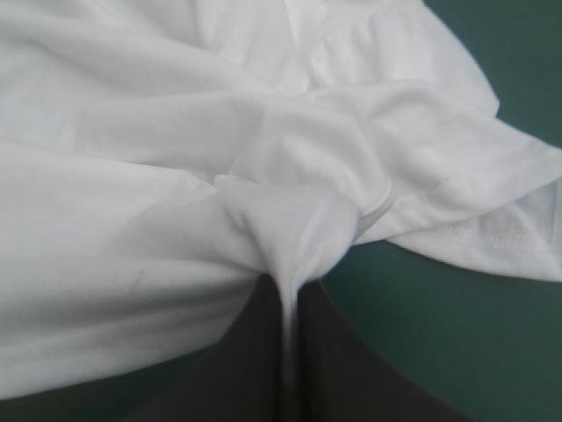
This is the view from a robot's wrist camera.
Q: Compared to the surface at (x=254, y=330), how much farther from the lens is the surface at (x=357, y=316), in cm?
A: 12.8 cm
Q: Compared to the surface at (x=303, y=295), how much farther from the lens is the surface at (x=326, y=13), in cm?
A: 12.5 cm
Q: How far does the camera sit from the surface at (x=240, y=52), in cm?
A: 21.0 cm
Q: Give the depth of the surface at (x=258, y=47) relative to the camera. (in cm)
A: 21.3 cm
